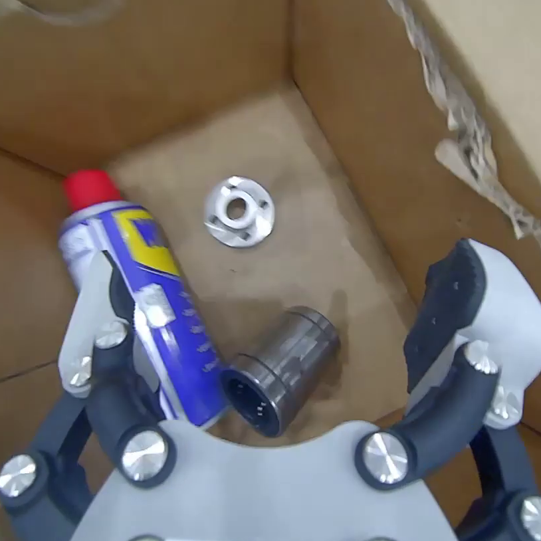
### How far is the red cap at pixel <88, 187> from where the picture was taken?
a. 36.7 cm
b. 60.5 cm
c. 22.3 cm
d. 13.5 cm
c.

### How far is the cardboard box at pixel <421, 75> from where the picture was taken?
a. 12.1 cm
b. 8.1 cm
a.

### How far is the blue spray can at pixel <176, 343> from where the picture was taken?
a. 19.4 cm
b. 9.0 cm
a.

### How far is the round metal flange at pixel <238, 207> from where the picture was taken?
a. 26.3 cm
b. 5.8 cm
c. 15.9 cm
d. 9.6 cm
a.

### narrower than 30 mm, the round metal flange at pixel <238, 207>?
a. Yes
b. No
b.

